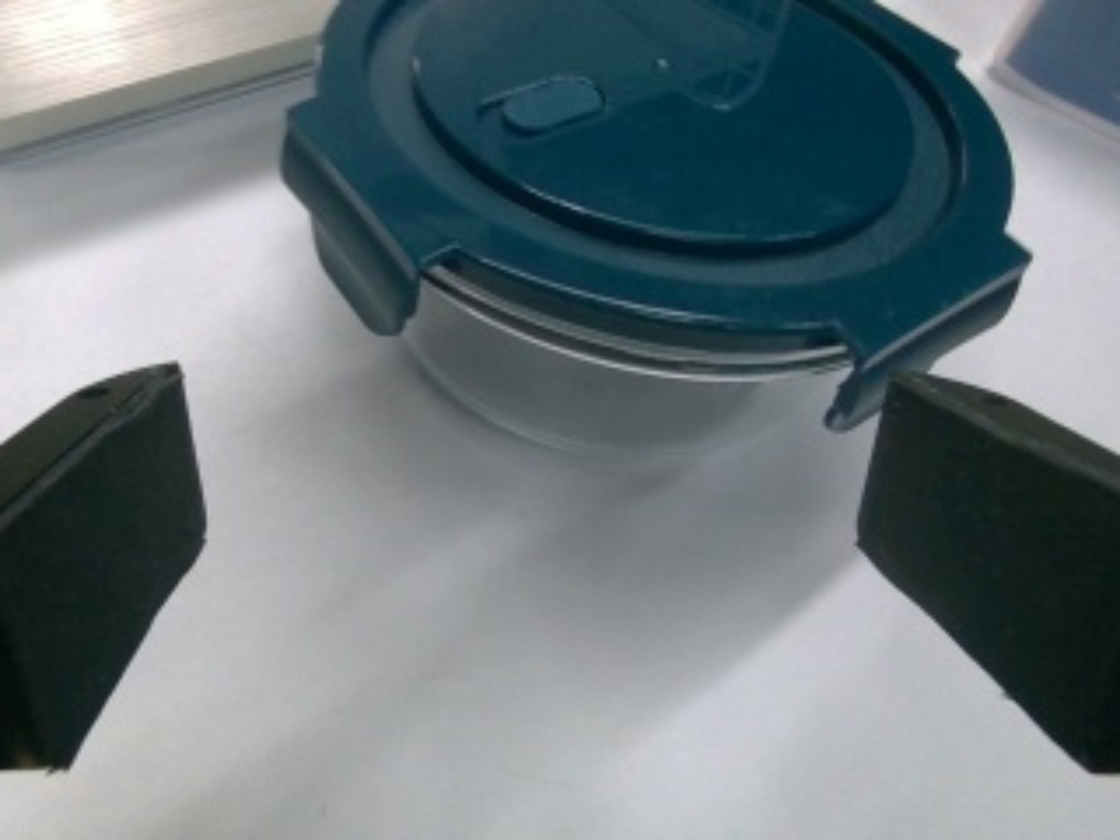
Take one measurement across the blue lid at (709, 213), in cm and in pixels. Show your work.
True span: about 13.4 cm
Opposite edges: (313, 213), (1006, 213)
Span in pixels = 1006 - 313 = 693 px
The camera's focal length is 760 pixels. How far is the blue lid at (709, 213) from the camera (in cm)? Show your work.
Distance = focal length * true span / span in pixels = 760 * 13.4 / 693 = 14.7 cm
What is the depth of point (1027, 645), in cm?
7.4
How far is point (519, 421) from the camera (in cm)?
18.6
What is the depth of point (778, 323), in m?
0.13
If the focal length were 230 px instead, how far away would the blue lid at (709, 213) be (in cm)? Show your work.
Distance = focal length * true span / span in pixels = 230 * 13.4 / 693 = 4.4 cm
